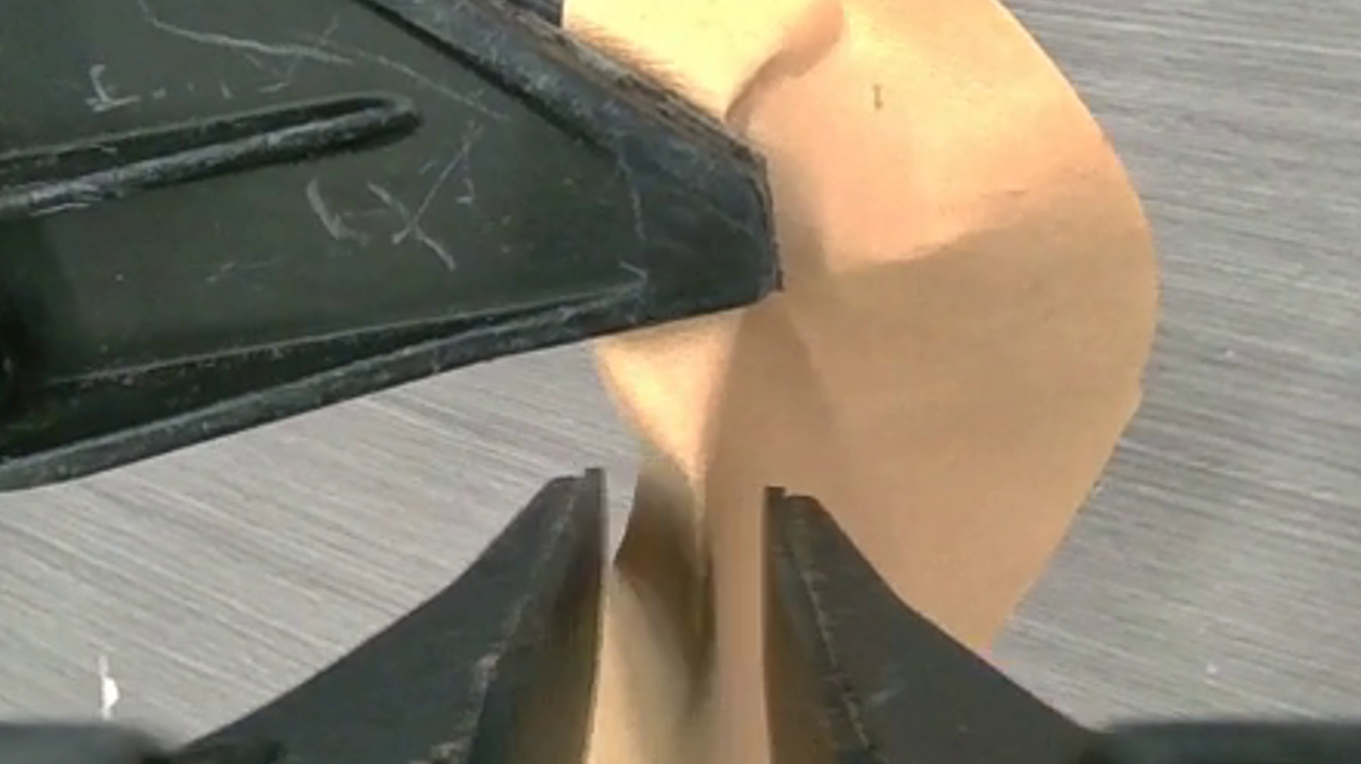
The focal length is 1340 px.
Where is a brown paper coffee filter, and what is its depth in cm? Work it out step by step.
Pixel: (919, 392)
Endpoints: (623, 336), (1152, 326)
Apparent size = sqrt((1152 - 623)^2 + (336 - 326)^2) = 529 px
Physical size ≈ 5.8 cm
Distance = focal length * physical size / apparent size = 1340 * 5.8 / 529 = 14.7 cm
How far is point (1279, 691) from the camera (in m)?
0.328
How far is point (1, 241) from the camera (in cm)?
12.0
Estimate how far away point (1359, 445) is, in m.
0.335
